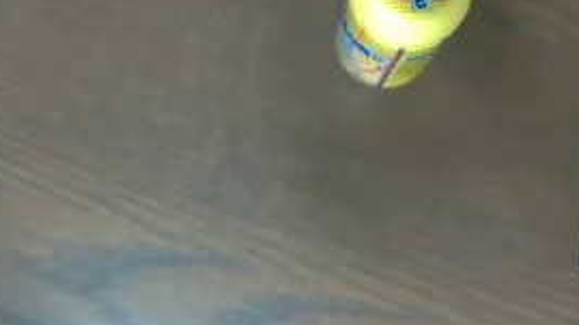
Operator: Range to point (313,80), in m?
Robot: Its depth is about 0.419 metres.
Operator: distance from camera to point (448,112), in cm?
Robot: Its depth is about 42.1 centimetres.
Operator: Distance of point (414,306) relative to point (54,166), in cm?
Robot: That's roughly 22.2 centimetres.
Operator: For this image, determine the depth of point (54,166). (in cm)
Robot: It's roughly 40.0 centimetres from the lens.
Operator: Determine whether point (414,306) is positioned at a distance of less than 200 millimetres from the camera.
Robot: No.
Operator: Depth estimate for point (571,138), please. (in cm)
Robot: The camera is 42.2 centimetres from point (571,138).
